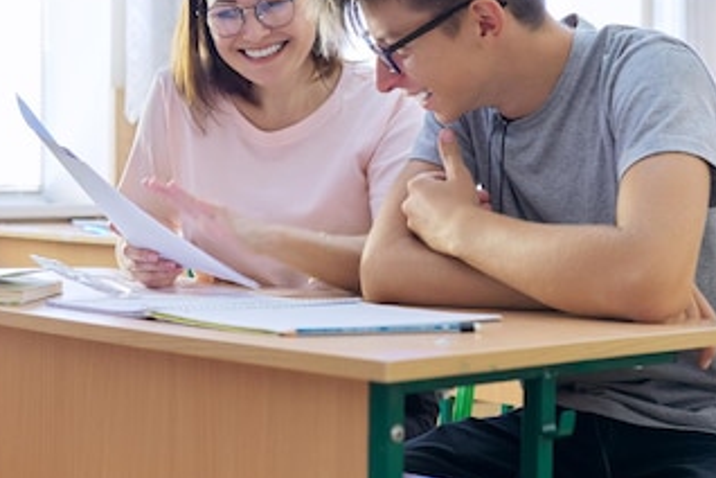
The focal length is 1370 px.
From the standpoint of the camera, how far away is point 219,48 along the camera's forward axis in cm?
186

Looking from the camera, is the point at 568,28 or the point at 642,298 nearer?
the point at 642,298

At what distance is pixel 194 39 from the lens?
1.92 meters

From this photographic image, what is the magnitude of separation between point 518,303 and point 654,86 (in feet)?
0.81

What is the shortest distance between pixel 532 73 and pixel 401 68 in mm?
139

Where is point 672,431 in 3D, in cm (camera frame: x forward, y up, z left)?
(137, -19, -31)

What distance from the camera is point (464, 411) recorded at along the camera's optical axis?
255 centimetres

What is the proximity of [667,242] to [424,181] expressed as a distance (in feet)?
1.00

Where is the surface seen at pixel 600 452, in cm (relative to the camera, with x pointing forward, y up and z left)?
(141, -22, -25)

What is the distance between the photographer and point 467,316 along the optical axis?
1.23m

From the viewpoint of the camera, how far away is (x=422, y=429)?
1.75m

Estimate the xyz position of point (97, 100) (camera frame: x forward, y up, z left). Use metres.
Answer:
(4.17, 0.42, 0.80)

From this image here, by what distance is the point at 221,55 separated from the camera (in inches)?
74.0

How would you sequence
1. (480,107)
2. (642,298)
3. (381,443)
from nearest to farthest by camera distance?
(381,443)
(642,298)
(480,107)

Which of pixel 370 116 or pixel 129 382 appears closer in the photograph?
pixel 129 382

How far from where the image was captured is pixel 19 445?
1477 millimetres

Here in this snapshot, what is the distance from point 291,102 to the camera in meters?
1.92

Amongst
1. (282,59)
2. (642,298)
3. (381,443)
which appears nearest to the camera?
(381,443)

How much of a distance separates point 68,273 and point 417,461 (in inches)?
21.5

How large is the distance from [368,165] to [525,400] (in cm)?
76

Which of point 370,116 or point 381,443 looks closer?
point 381,443

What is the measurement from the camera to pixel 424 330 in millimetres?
1149

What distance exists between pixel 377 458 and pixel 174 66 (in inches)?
41.6
